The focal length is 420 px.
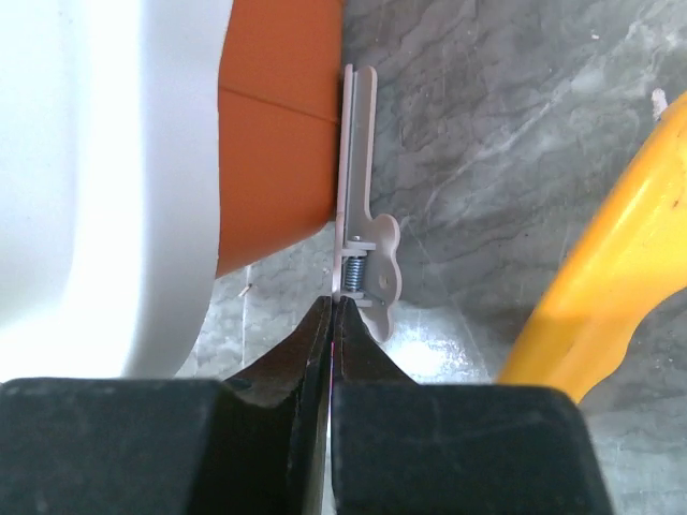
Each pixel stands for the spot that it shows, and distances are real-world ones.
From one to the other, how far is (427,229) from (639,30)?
0.085 metres

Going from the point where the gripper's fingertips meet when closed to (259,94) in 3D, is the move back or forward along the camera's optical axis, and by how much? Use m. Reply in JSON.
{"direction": "back", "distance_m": 0.043}

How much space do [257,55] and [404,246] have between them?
8.8cm

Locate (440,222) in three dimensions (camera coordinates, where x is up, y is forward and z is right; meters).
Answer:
(0.012, 0.155, 0.033)

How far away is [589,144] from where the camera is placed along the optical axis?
12.5cm

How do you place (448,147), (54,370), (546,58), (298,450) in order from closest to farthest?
1. (298,450)
2. (54,370)
3. (546,58)
4. (448,147)

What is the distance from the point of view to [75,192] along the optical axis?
6.7cm

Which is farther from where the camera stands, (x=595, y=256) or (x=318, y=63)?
(x=318, y=63)

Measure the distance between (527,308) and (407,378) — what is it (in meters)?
0.077

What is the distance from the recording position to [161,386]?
0.034 metres

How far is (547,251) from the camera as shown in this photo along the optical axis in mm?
135

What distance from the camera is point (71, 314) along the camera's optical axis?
0.076 m

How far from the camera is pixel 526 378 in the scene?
0.365 feet

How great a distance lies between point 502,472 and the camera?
0.097 feet

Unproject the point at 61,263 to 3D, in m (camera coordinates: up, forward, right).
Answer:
(-0.001, 0.071, -0.050)

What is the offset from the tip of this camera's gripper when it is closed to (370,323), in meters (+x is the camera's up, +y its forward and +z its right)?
(-0.007, 0.008, 0.012)

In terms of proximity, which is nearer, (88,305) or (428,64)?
(88,305)

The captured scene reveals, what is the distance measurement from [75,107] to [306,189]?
7.5 centimetres

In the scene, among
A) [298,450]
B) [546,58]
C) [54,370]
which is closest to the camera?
[298,450]

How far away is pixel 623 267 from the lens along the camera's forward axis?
9.4cm

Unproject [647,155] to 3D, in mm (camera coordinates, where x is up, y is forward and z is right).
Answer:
(22, 91, 65)

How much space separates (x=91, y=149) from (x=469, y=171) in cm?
11.6

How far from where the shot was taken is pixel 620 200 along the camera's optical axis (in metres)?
0.094

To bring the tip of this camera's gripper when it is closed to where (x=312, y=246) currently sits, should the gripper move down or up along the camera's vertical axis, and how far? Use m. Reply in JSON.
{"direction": "up", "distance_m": 0.023}

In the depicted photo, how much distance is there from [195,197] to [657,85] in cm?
12.4

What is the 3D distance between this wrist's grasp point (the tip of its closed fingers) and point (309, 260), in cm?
4.8

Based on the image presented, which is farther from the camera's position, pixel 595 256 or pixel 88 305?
pixel 595 256
